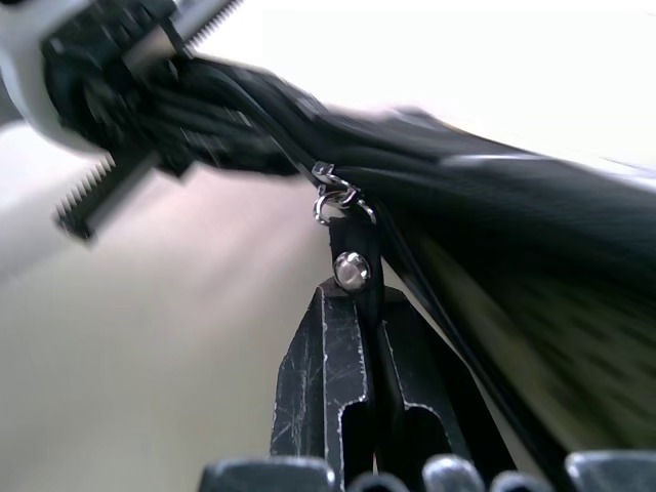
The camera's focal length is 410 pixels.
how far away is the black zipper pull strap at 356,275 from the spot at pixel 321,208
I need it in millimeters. 22
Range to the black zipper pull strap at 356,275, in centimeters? 7.9
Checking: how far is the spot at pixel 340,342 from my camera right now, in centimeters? 6.6
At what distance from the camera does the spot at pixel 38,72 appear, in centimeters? 12.4
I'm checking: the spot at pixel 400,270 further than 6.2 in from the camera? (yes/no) no
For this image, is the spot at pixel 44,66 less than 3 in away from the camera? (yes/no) no
